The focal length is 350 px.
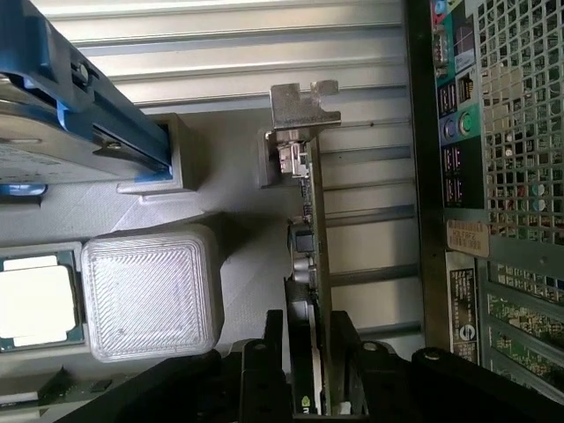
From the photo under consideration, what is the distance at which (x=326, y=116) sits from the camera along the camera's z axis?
0.10 meters

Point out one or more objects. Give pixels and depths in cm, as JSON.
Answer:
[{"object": "raised gray block", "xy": [149, 291], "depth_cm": 7.3}, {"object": "gpu", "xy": [312, 237], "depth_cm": 14.3}]

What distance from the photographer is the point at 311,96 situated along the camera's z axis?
96 millimetres

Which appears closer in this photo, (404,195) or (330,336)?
(330,336)

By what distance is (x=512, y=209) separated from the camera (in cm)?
15.6

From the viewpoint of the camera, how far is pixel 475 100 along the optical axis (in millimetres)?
174

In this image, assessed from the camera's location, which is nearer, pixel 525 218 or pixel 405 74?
pixel 525 218

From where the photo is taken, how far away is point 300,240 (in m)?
0.14

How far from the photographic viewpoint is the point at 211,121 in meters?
0.21

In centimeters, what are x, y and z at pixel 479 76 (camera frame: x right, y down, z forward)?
(9.8, -6.9, 16.9)

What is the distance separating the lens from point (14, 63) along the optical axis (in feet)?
0.20

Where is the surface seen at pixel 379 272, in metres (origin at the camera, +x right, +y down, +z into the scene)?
(0.064, 0.038, 0.228)

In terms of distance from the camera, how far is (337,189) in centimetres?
22.5

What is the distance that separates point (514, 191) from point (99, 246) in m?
0.17

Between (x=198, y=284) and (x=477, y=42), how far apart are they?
0.586ft

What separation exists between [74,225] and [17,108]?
14.6 cm

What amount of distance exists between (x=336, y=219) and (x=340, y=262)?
28 mm

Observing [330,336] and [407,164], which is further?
[407,164]
